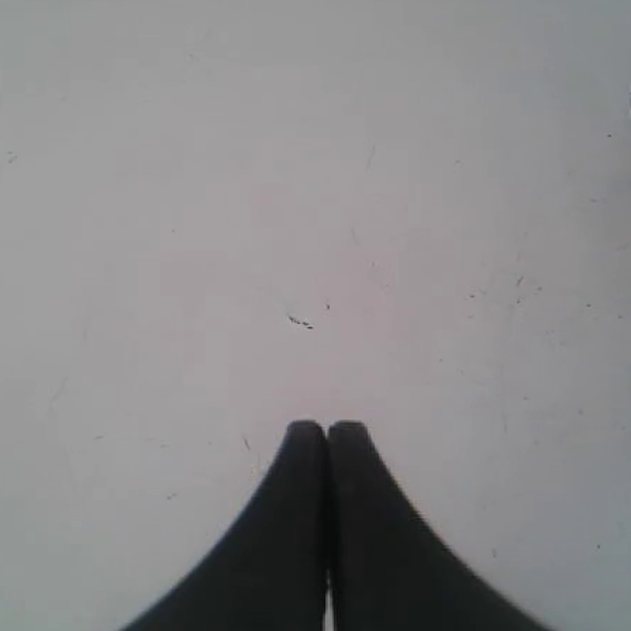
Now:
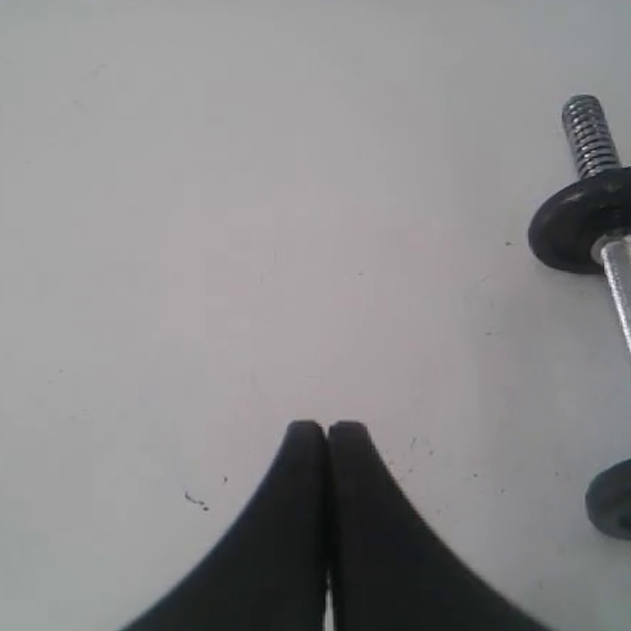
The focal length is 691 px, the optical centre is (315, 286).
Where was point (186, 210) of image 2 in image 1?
[285, 124]
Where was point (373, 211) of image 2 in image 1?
[467, 118]
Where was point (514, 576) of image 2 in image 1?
out of view
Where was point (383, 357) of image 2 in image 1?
[483, 219]
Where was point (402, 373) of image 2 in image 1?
[503, 231]
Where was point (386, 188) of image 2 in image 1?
[479, 100]
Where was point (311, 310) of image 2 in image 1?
[408, 188]
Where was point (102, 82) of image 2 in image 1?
[208, 47]
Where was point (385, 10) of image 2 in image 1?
out of view
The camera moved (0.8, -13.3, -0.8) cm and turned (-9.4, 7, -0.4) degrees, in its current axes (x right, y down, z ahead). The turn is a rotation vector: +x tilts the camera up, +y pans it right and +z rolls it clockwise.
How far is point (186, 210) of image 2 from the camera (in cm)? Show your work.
In image 1: (285, 124)
Lens distortion: small
Corrected for the turn = (285, 124) rotated by (9.4, -7, 0.4) degrees = (197, -5)
Parallax in y = -5 − 210 = -215 px
Pixels from centre = -5 − 286 = -291 px
Depth = (focal length × move down − pixels from centre × move ahead) ÷ parallax = (691 × (-13.3) − (-291) × (-0.8)) ÷ (-215) = (-9190.3 − 232.8) ÷ (-215) = -9423.1 ÷ (-215) = 43.8 cm
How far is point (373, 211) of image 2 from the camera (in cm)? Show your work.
In image 1: (467, 118)
Lens distortion: small
Corrected for the turn = (467, 118) rotated by (9.4, -7, 0.4) degrees = (388, -3)
Parallax in y = -3 − 211 = -214 px
Pixels from centre = -3 − 286 = -289 px
Depth = (focal length × move down − pixels from centre × move ahead) ÷ parallax = (691 × (-13.3) − (-289) × (-0.8)) ÷ (-214) = (-9190.3 − 231.2) ÷ (-214) = -9421.5 ÷ (-214) = 44.0 cm
